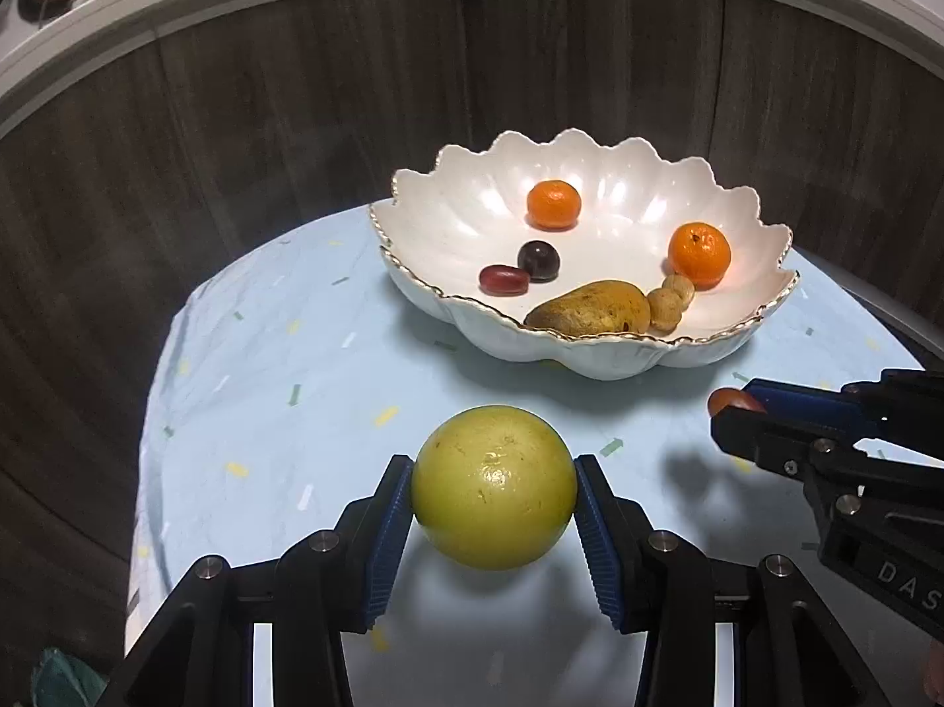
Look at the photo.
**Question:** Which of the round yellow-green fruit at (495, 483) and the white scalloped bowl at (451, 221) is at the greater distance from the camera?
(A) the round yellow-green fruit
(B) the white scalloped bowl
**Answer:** (B) the white scalloped bowl

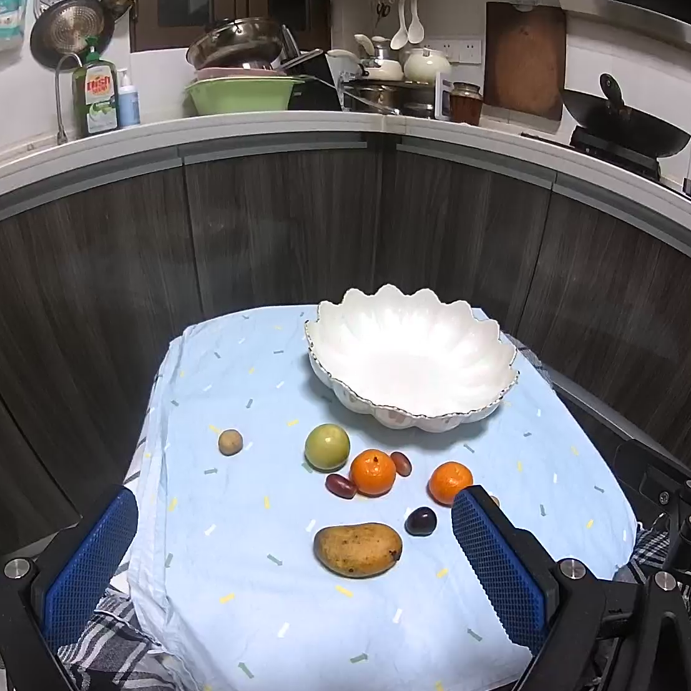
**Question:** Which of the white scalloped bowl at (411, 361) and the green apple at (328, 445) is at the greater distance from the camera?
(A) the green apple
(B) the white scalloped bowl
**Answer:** (B) the white scalloped bowl

